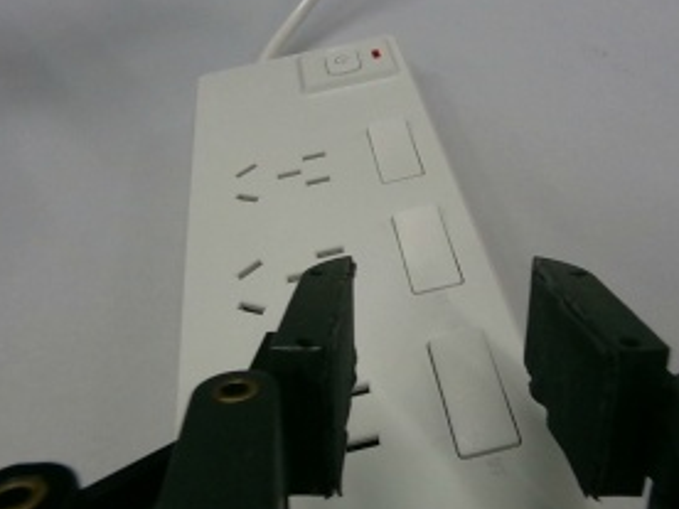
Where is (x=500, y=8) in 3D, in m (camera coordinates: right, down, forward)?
(0.082, -0.126, 0.267)

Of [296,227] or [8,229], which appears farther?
[8,229]

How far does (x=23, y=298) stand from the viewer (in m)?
0.197

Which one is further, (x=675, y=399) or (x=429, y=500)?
(x=429, y=500)

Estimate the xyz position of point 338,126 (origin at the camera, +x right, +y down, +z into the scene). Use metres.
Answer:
(0.000, -0.044, 0.187)

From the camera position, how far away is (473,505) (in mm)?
102

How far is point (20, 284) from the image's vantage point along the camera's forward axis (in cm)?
20.2

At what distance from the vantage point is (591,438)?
72 millimetres

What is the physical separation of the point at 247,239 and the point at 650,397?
0.118 metres

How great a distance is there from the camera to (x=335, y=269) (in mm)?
98

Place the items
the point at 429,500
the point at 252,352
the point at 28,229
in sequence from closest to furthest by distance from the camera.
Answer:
the point at 429,500, the point at 252,352, the point at 28,229

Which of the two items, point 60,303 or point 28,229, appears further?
point 28,229

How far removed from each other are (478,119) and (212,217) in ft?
0.373

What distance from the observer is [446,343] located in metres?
0.125

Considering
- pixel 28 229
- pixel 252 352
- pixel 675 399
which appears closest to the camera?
pixel 675 399

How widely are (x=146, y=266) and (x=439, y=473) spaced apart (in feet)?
0.432

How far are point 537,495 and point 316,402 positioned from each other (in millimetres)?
56

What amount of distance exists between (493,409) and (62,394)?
0.423ft

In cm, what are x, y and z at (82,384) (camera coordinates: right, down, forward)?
(-7.7, 4.0, 16.9)

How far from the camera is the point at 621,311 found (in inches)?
2.95

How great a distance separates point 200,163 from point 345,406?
0.128 m

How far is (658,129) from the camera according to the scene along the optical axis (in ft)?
0.628

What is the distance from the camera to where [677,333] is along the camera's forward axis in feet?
0.457
